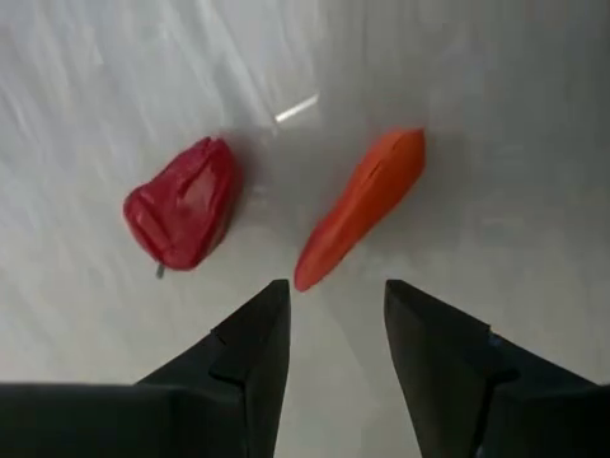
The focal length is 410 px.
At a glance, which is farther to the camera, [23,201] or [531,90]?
[23,201]

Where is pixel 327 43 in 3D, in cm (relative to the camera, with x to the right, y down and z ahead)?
(0.6, -5.1, 11.4)

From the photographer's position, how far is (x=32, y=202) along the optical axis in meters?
0.141

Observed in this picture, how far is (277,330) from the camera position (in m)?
0.081

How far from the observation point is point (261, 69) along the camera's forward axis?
0.118 m

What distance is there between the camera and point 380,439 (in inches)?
6.14

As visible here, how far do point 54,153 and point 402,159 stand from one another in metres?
0.111

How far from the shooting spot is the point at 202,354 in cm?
6.6

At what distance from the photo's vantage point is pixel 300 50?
4.54 inches

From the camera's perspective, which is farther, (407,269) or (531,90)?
(407,269)

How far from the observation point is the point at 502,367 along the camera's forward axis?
0.062 meters

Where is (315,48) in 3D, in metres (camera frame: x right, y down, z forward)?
(0.003, -0.050, 0.115)

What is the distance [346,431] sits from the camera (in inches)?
6.17

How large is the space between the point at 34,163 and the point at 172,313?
0.225 ft

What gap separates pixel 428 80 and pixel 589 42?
0.041 meters

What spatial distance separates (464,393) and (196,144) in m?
0.092

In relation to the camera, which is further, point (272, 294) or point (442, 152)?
point (442, 152)

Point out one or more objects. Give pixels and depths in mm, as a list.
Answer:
- thin orange carrot stick [360, 206]: 116 mm
